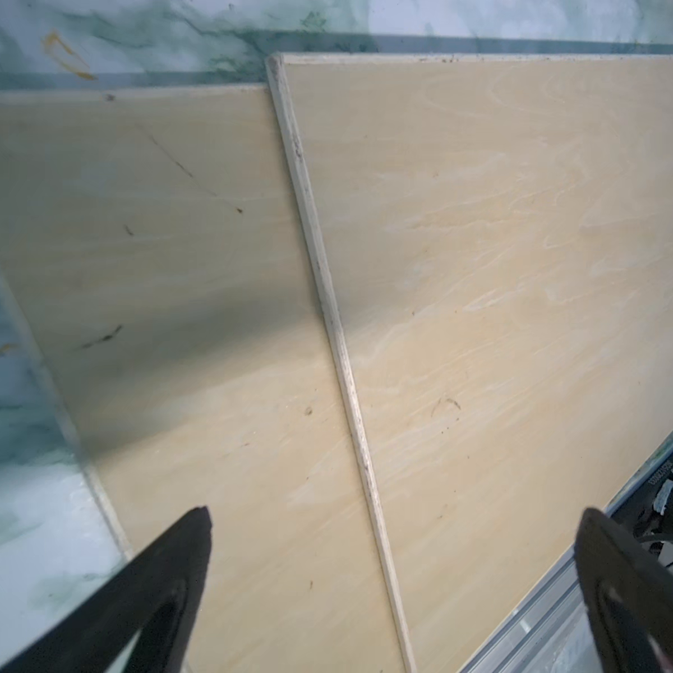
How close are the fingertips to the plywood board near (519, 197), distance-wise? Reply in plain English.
Around 16.0 cm to the plywood board near (519, 197).
